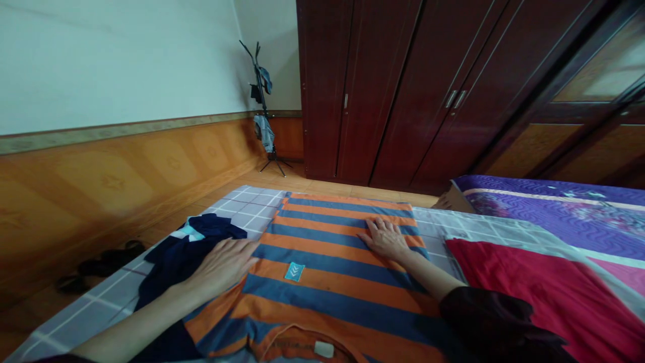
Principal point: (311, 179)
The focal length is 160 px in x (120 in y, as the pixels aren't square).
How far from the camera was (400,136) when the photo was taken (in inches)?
52.40

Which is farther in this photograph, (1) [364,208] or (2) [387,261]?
(1) [364,208]

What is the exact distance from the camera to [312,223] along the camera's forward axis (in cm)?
45.6

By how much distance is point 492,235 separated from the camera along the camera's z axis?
0.41 meters

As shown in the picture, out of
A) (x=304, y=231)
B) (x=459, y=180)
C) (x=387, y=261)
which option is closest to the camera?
(x=387, y=261)

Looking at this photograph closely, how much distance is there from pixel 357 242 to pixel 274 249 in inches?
7.92

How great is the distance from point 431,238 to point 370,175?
1.37 meters

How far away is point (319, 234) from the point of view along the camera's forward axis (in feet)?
1.36

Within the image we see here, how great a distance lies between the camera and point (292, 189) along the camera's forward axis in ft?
5.47

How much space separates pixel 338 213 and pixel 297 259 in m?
0.21

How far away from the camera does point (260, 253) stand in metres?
0.37

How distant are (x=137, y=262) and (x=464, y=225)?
85.5 centimetres

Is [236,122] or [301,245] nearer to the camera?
[301,245]

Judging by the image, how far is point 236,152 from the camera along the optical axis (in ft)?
6.24

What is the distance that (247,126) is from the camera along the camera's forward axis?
1.98 metres

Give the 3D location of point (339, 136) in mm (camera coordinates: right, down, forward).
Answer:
(254, -523, 1441)

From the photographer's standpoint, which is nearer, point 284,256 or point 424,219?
point 284,256

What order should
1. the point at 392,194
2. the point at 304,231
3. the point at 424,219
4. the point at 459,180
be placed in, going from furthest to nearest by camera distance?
the point at 392,194, the point at 459,180, the point at 424,219, the point at 304,231

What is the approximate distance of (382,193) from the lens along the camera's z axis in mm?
1732

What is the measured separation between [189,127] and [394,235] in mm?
1802

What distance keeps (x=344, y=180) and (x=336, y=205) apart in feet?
4.42

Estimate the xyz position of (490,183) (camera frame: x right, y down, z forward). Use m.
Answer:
(1.049, 0.034, 0.923)

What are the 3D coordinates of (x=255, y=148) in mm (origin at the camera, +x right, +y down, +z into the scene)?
(-779, -559, 2175)
